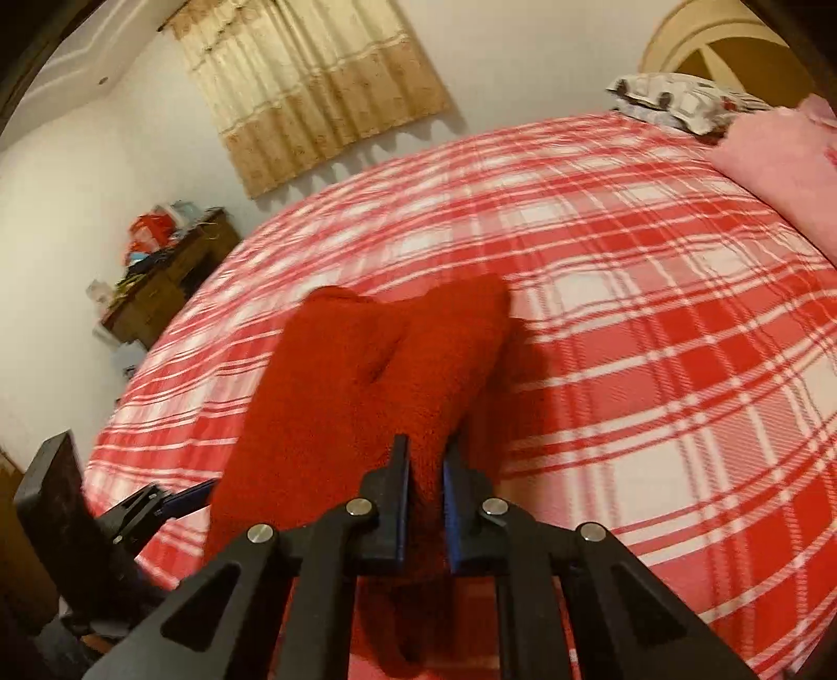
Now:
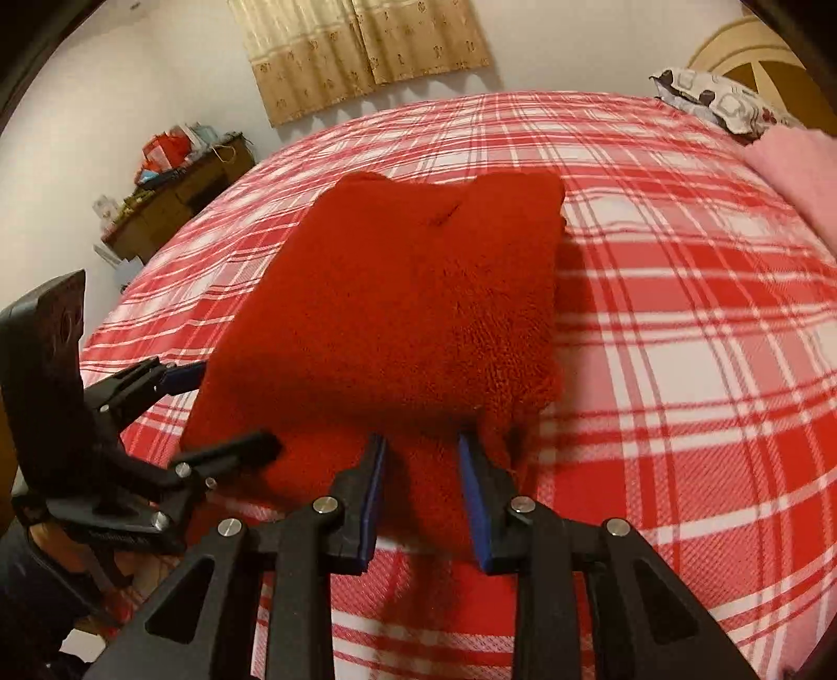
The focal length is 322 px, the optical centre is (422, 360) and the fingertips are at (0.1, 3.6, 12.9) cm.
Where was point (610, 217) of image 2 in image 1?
[576, 299]
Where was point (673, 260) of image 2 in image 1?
[643, 342]
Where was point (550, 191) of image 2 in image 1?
[491, 301]
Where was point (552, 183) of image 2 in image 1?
[494, 291]
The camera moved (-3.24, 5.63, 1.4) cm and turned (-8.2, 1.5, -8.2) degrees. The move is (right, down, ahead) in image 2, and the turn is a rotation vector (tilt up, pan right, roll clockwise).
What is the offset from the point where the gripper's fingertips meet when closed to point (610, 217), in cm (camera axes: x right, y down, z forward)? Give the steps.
In image 1: (576, 299)
Lens distortion: too large to triangulate
Depth ≈ 22.2 cm
Right of the camera ≈ 16.2 cm
Down from the camera ≈ -12.3 cm
Offset = (right, down, depth) - fingertips = (16.2, -12.3, 22.2) - (0.1, 3.6, 12.9) = (16.1, -15.9, 9.3) cm
Would the fingertips close on that exact spot? no
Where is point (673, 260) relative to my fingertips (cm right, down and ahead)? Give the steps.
In image 1: (643, 342)
Lens distortion: too large to triangulate
Depth ≈ 17.7 cm
Right of the camera ≈ 18.7 cm
Down from the camera ≈ -7.4 cm
Offset = (right, down, depth) - fingertips = (18.7, -7.4, 17.7) - (0.1, 3.6, 12.9) = (18.6, -11.0, 4.8) cm
Would the fingertips close on that exact spot? no
